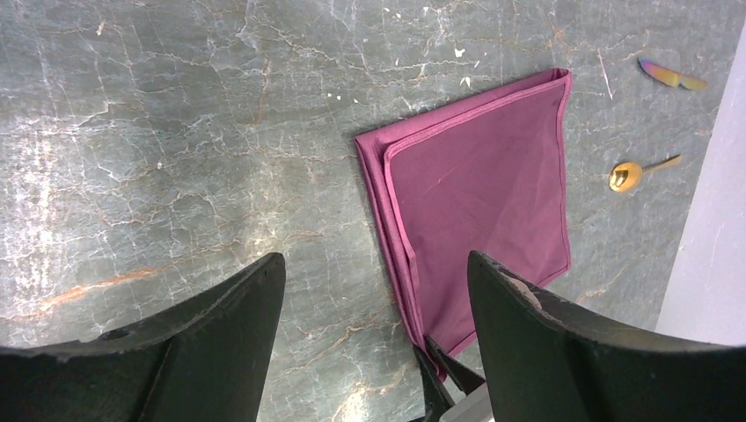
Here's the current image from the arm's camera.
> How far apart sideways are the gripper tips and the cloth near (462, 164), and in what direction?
7.6 centimeters right
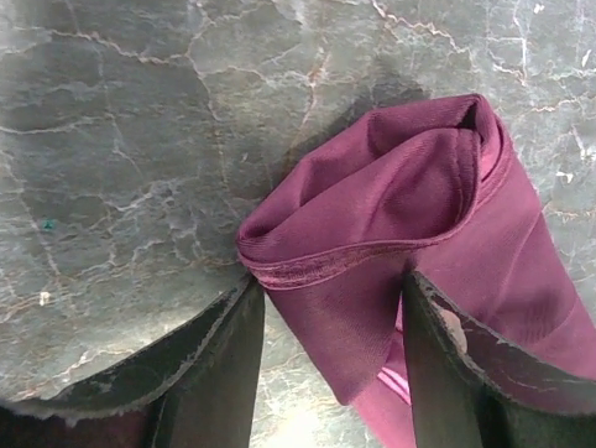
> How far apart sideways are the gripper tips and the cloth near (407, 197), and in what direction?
2.2 centimeters right
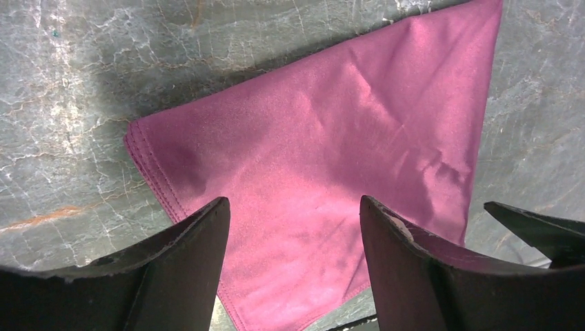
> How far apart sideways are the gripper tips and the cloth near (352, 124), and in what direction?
3.9 centimeters right
